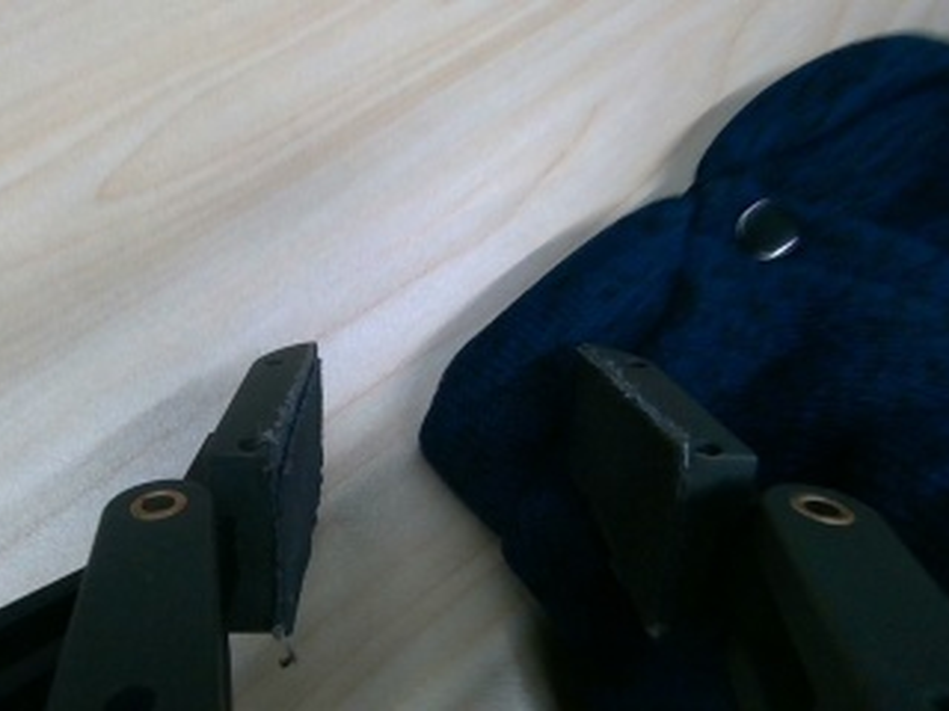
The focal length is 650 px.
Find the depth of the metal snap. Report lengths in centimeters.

11.5 centimeters

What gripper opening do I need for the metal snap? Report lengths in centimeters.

1.2 centimeters

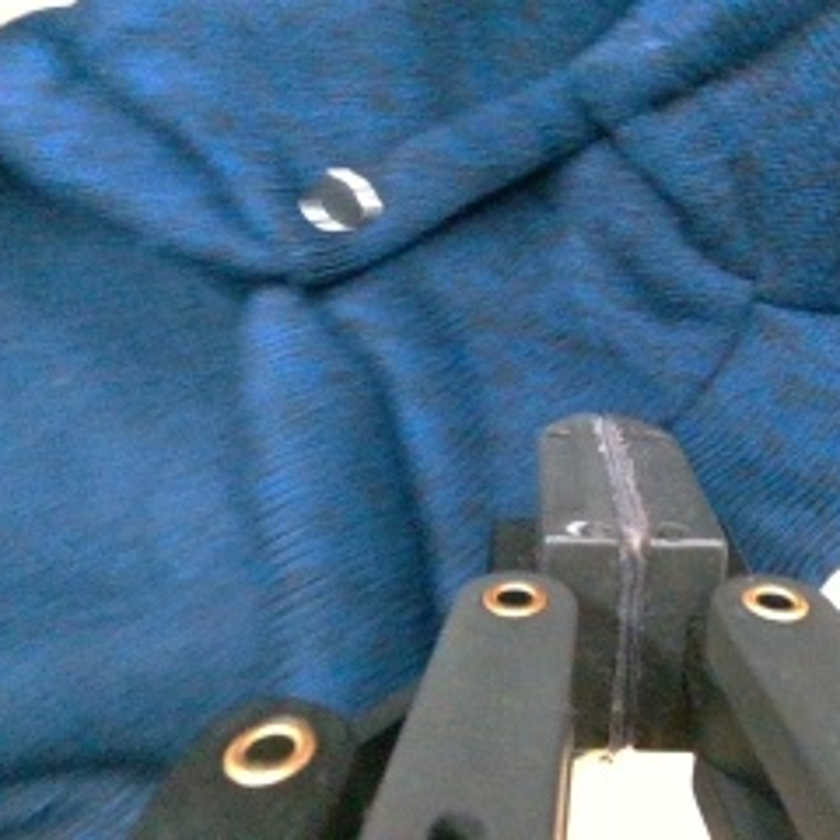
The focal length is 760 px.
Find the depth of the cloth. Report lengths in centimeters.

16.6 centimeters

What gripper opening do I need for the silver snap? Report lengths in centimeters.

1.6 centimeters

